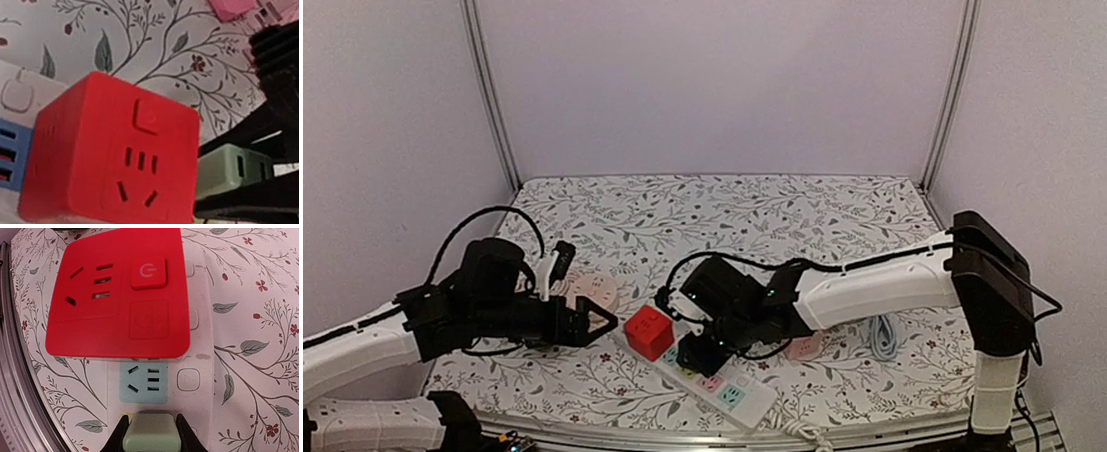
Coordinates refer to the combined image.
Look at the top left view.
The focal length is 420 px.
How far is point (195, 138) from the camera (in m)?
0.184
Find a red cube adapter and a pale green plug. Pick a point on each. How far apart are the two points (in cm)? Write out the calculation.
Red cube adapter: pixel (110, 154), depth: about 16.1 cm
Pale green plug: pixel (235, 170), depth: about 21.4 cm
Offset in the image plane: about 6.8 cm
Depth offset = 21.4 - 16.1 = 5.3 cm
Straight-line distance = sqrt(offset in the image plane^2 + depth offset^2) = sqrt(6.8^2 + 5.3^2) = 8.6 cm
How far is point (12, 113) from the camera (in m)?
0.209
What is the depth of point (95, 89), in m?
0.166
